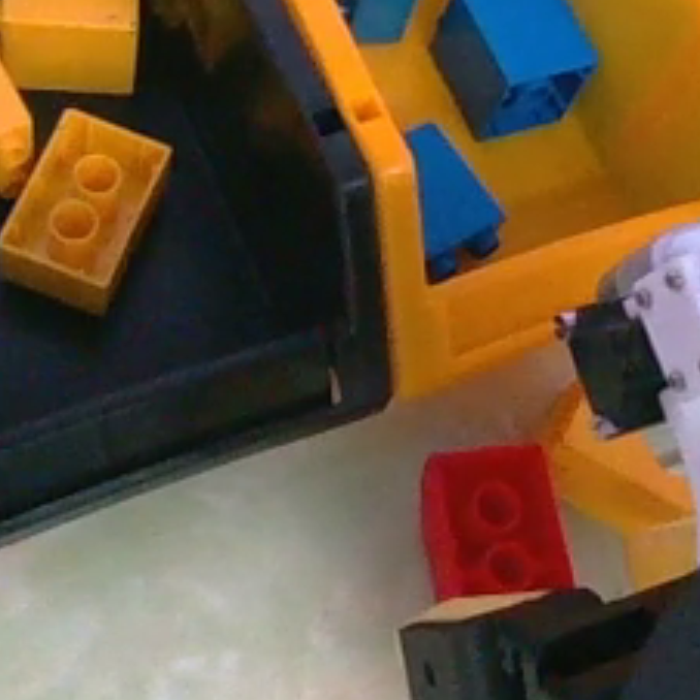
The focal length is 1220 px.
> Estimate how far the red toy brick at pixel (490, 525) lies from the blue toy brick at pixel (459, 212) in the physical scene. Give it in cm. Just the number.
9.3
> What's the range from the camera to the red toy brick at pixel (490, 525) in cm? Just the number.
31.9
